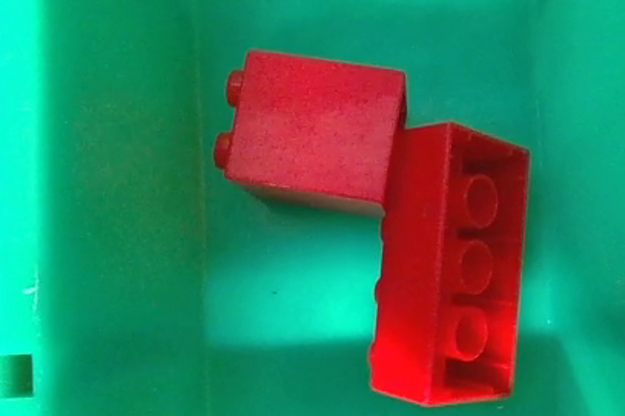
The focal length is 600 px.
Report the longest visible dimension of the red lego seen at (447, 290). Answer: 2.5 in.
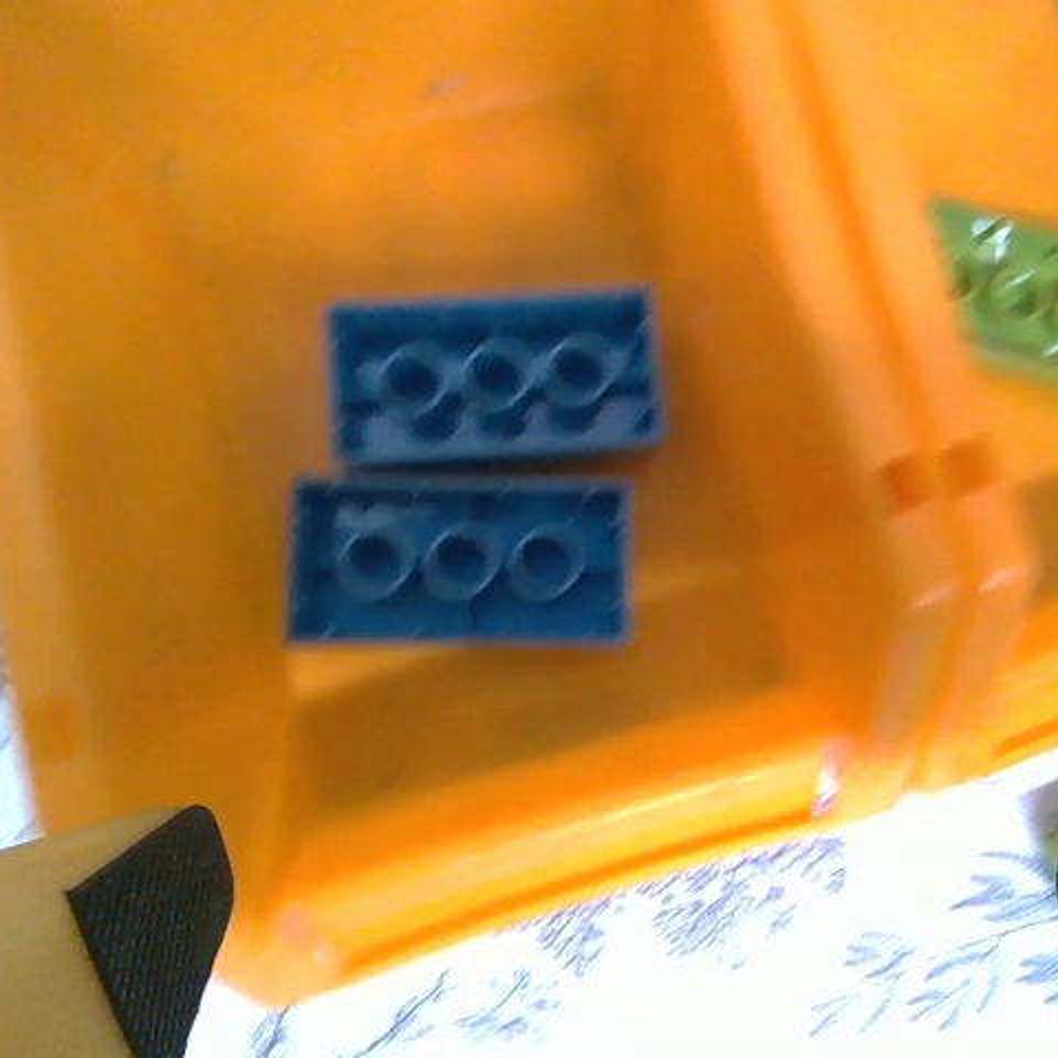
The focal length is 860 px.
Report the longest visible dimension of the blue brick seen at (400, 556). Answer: 2.4 in.
